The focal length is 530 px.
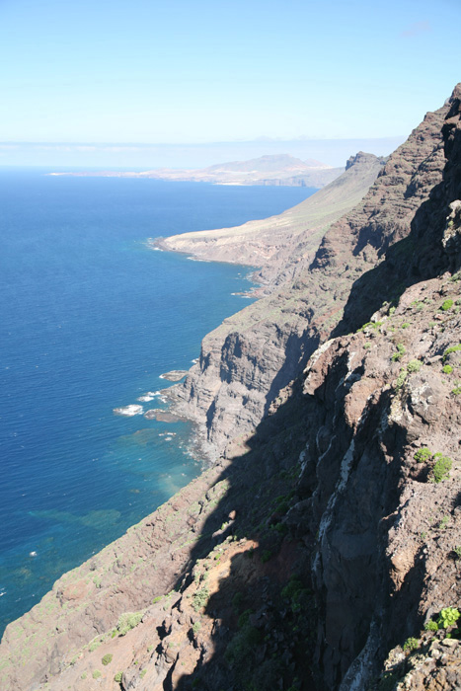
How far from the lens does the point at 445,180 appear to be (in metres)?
44.1

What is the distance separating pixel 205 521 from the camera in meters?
53.4

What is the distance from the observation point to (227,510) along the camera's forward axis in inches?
2010

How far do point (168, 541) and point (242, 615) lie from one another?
28426 mm

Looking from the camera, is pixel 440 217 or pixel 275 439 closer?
pixel 440 217

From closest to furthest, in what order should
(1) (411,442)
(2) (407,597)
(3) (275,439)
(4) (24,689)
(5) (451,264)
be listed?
(2) (407,597), (1) (411,442), (5) (451,264), (4) (24,689), (3) (275,439)

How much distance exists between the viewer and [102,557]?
56812mm

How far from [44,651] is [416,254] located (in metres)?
47.5

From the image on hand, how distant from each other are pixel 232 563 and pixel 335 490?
13.6m

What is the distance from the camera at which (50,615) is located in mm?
51562

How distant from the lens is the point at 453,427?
58.7 ft

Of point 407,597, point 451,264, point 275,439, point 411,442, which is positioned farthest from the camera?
point 275,439

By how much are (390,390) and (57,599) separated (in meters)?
46.4

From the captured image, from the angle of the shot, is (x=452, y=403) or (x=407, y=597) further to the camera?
(x=452, y=403)

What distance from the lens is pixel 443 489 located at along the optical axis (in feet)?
53.4

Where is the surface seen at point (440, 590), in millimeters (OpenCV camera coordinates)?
(5353, 6245, 13531)

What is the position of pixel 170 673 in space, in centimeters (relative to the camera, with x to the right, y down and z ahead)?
(-337, 1837, 2975)

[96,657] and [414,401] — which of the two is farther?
[96,657]

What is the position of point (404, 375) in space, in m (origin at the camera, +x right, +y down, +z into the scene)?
(6.90, 1.20, 21.11)

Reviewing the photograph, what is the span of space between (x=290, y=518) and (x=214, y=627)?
7405 millimetres

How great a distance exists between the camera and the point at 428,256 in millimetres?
37875

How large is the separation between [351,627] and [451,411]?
8510 millimetres

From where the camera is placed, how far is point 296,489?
35.4m
